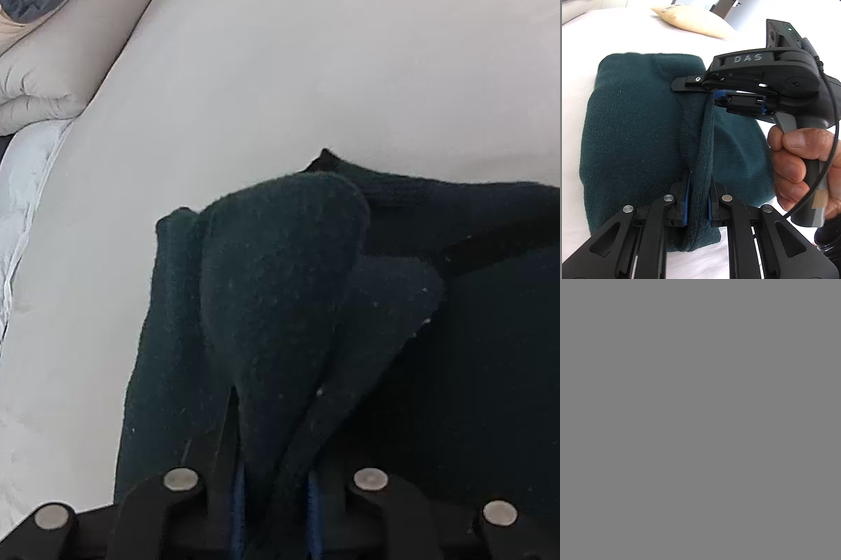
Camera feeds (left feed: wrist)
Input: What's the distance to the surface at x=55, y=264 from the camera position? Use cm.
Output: 59.1
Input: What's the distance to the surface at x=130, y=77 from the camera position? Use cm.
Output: 66.5
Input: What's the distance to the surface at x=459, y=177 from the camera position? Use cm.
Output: 16.9
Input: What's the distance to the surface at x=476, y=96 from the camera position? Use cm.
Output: 17.4
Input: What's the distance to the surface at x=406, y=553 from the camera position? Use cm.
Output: 5.8
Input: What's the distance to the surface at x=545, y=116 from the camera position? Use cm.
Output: 14.5
